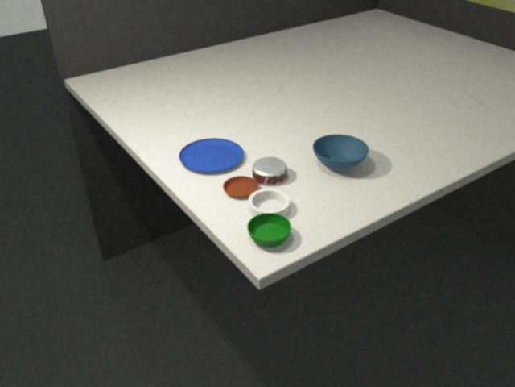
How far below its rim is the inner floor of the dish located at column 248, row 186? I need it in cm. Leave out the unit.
1.1
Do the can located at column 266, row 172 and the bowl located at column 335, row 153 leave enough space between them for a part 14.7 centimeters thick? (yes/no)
No.
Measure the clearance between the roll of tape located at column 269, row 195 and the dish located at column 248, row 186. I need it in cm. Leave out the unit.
1.0
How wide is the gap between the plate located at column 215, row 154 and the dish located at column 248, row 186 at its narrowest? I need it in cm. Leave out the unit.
3.8
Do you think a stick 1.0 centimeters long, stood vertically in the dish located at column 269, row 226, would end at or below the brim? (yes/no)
Yes.
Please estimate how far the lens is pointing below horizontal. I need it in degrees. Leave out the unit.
35
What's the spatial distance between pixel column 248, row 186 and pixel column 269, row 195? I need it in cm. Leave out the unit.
6.9
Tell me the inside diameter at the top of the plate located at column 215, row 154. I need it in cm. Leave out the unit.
16.6
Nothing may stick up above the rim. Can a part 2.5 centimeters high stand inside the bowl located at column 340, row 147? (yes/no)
Yes.
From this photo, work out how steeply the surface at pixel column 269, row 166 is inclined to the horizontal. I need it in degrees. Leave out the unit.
0
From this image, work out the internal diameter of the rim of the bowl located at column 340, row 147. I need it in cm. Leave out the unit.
13.3
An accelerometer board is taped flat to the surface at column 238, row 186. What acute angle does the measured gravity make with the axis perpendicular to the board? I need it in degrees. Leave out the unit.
0
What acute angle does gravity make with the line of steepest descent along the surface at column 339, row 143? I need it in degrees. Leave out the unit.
35
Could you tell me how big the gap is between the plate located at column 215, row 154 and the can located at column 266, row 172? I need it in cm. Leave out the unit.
4.6
